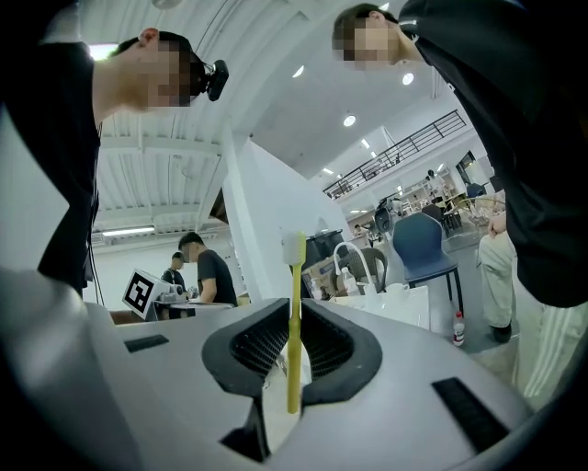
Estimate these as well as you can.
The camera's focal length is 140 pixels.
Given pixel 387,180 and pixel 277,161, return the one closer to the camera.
pixel 277,161
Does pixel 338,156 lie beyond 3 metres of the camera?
yep
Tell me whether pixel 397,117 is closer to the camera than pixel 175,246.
nope
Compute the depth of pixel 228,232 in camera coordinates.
4.19 metres
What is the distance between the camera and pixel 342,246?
2.31 metres
